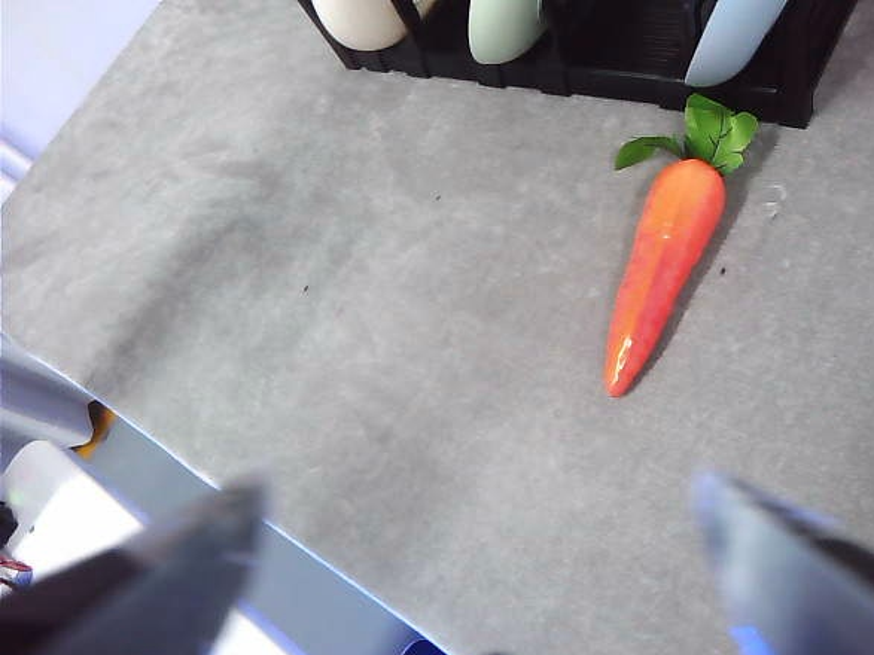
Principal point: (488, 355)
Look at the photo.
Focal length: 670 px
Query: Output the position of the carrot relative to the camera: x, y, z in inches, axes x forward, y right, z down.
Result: [14.6, 3.8, -1.9]
